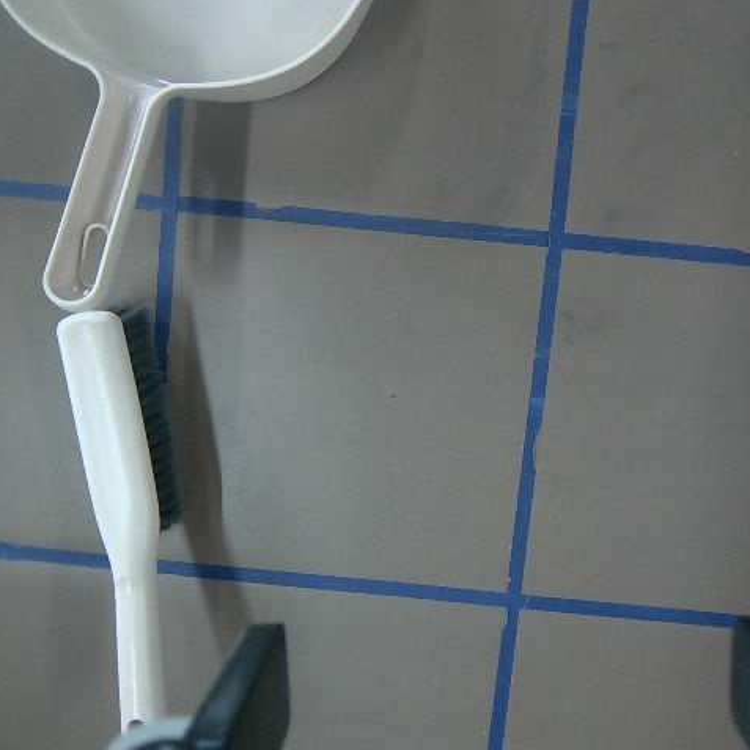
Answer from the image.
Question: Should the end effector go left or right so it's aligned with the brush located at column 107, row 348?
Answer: Left.

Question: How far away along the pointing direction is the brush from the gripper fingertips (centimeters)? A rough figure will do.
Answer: 26 centimetres more.

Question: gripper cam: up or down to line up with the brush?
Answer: Up, toward the brush.

